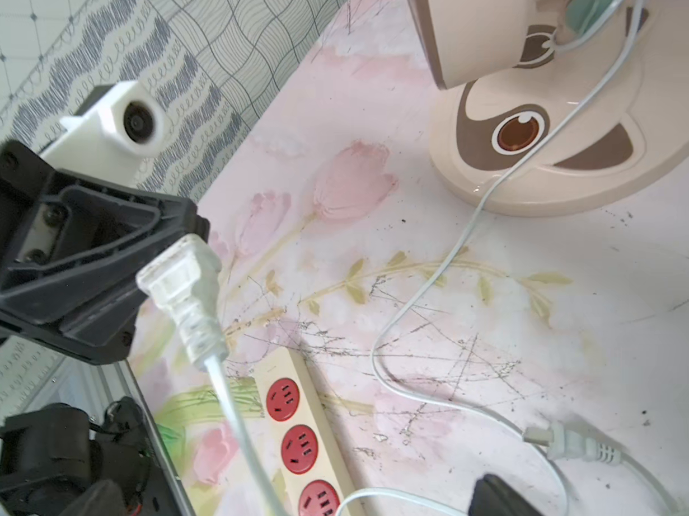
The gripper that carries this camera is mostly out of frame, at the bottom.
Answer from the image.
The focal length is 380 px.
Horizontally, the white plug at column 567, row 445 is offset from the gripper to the right.
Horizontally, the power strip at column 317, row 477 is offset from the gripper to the right.
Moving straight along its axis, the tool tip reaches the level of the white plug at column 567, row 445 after 11.2 cm.
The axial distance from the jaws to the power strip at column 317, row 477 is 14.7 cm.
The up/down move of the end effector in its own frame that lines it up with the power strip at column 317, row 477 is 18.3 cm down.
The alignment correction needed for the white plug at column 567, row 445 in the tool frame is 17.7 cm right and 10.8 cm down.
